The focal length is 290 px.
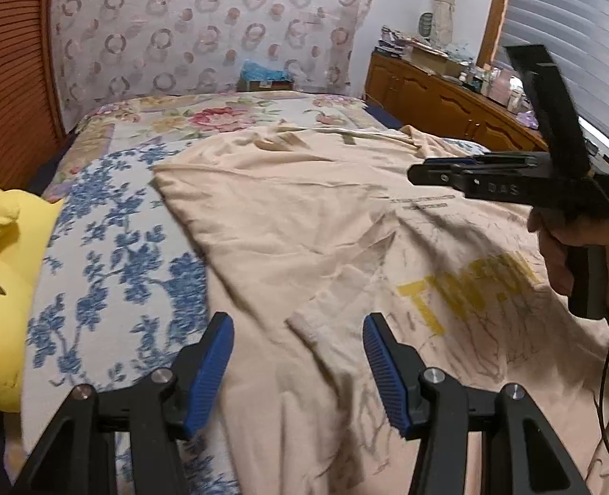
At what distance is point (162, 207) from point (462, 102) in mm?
1729

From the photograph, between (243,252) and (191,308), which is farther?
(243,252)

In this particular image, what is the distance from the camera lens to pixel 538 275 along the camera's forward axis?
23.2 cm

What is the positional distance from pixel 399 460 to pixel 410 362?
0.079m

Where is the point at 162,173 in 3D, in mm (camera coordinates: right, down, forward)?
(-130, -68, 238)

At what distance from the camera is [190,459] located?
0.103 m

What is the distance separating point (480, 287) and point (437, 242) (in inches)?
2.22

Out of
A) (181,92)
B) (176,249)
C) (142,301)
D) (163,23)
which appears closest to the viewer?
(142,301)

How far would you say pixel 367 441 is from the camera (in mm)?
121

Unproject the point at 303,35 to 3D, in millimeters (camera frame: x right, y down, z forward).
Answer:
(1, -1504, 1663)

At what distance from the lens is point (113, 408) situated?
0.201 feet

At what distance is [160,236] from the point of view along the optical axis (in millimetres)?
202

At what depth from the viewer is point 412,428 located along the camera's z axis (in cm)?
6.2

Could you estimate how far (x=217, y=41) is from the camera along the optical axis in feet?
4.956

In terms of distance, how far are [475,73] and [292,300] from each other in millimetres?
2103

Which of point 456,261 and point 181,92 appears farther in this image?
point 181,92

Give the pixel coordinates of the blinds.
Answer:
(596, 73)

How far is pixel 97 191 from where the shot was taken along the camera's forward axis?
0.747ft
